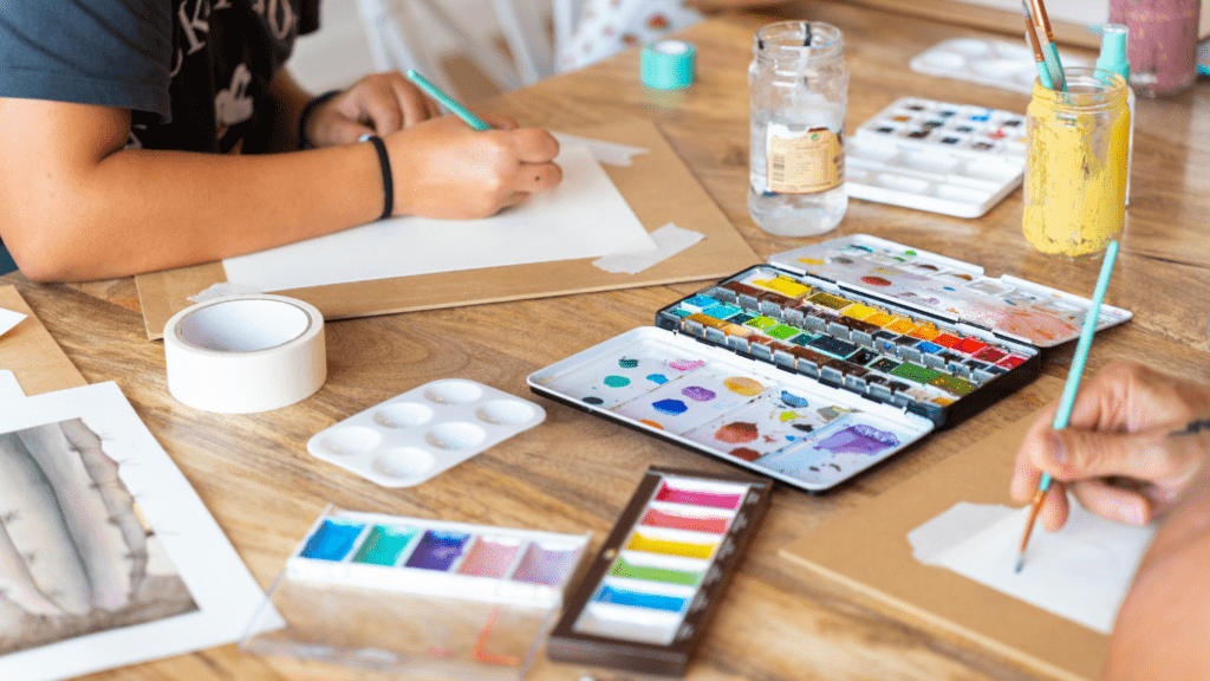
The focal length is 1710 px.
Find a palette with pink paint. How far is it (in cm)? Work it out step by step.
Location: (824, 356)
Endpoints: (534, 390), (1129, 312)
Apparent size = √((1129 - 534)² + (390 - 312)²) = 600 px
Real size ≈ 34.6 cm
Distance = focal length · real size / apparent size = 1710 · 34.6 / 600 = 98.6 cm
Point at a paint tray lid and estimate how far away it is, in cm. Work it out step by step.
Location: (947, 289)
Endpoints: (772, 255), (1127, 318)
Apparent size = √((1127 - 772)² + (318 - 255)²) = 361 px
Real size ≈ 22.4 cm
Distance = focal length · real size / apparent size = 1710 · 22.4 / 361 = 106.1 cm
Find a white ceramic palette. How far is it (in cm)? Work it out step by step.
Location: (424, 432)
Endpoints: (311, 453), (541, 407)
Apparent size = √((541 - 311)² + (453 - 407)²) = 235 px
Real size ≈ 12.9 cm
Distance = focal length · real size / apparent size = 1710 · 12.9 / 235 = 93.9 cm
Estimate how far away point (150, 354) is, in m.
1.04
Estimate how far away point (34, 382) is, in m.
1.00
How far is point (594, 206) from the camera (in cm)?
123.0
